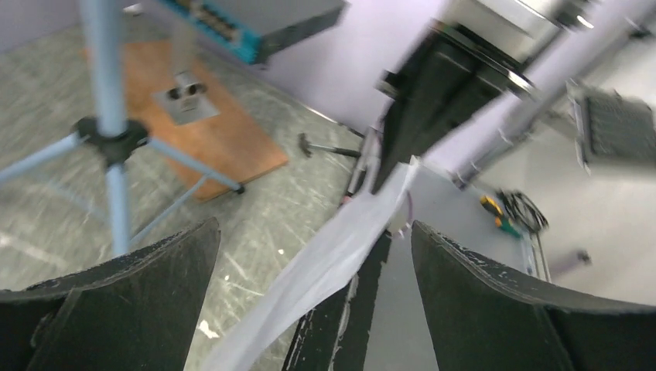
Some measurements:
- From the tips of the fingers, how far is it to the paper at column 343, row 251 in millimetres?
- Roughly 100 millimeters.
- Tell me how far the end effector's fingertips are from the black clamp at column 117, row 147. In millimetres, please.
- About 249 millimeters from the black clamp at column 117, row 147.
